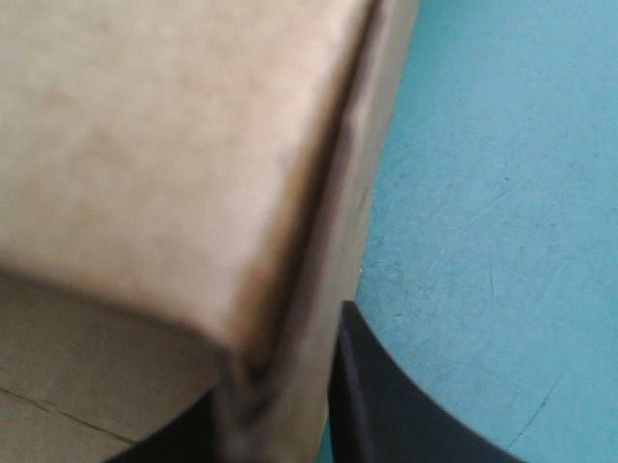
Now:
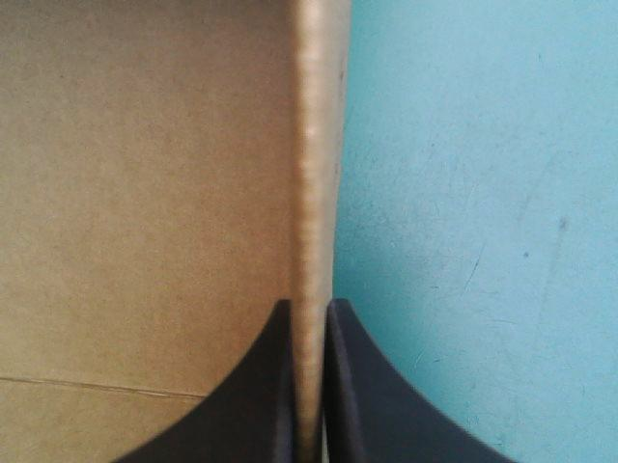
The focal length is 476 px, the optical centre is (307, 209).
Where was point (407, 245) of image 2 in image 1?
[426, 331]
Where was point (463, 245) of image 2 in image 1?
[522, 363]
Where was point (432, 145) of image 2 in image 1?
[507, 181]
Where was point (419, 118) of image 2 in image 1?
[497, 135]
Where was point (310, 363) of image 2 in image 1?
moved
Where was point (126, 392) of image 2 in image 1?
out of view
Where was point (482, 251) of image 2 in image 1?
[554, 384]
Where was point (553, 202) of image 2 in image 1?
out of view
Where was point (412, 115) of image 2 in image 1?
[487, 127]
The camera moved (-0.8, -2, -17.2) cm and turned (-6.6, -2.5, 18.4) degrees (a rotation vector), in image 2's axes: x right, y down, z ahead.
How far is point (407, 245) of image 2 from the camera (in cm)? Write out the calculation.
Same point in image 1: (426, 331)
Lens distortion: small
With the camera's turn undone = (426, 331) rotated by (6.6, 2.5, -18.4) degrees = (469, 230)
Shift in x = 469 - 407 = 62 px
Pixels from centre = 469 - 307 = 162 px
Depth = (focal length * move right - pixels from centre * move ahead) / shift = (476 * (-0.8) - 162 * (-17.2)) / 62 = (-380.8 - (-2786.4)) / 62 = 2405.6 / 62 = 38.8 cm
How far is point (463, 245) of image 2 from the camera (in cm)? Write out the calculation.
Same point in image 1: (522, 363)
Lens distortion: small
With the camera's turn undone = (522, 363) rotated by (6.6, 2.5, -18.4) degrees = (572, 230)
Shift in x = 572 - 463 = 109 px
Pixels from centre = 572 - 307 = 265 px
Depth = (focal length * move right - pixels from centre * move ahead) / shift = (476 * (-0.8) - 265 * (-17.2)) / 109 = (-380.8 - (-4558)) / 109 = 4177.2 / 109 = 38.3 cm
